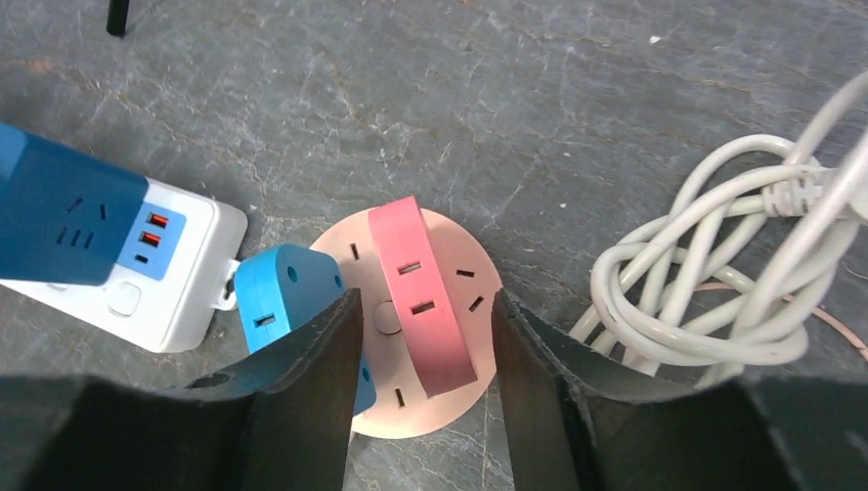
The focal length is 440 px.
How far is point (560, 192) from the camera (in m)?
0.216
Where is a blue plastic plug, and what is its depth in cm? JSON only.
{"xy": [71, 198], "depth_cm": 18.8}
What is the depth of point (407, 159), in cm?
23.3
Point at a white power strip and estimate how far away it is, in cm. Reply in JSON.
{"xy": [152, 311], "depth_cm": 21.1}
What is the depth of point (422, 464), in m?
0.207
